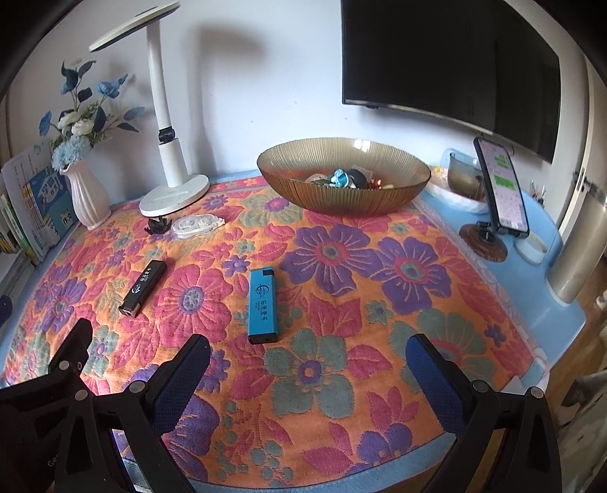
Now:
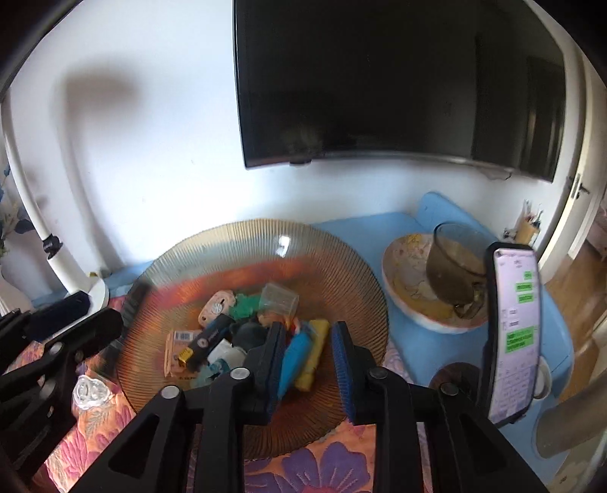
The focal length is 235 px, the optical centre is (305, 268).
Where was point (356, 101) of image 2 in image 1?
[403, 78]
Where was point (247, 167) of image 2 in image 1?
[343, 103]
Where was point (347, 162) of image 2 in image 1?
[393, 120]
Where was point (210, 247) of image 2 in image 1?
[310, 148]
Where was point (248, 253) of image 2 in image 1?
[335, 156]
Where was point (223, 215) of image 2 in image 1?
hidden
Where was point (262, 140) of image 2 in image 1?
[353, 89]
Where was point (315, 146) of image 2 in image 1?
[381, 98]
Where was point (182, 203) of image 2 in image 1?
[281, 129]
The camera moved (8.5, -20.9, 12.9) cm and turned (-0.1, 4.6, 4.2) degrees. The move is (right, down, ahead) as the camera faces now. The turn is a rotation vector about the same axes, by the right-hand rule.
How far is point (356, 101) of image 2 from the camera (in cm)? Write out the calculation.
Match in image 1: (403, 78)
Lens distortion: too large to triangulate
Depth ≈ 21.1 cm
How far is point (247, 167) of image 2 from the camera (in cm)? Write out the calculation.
Match in image 1: (343, 103)
Lens distortion: too large to triangulate
Depth ≈ 23.9 cm
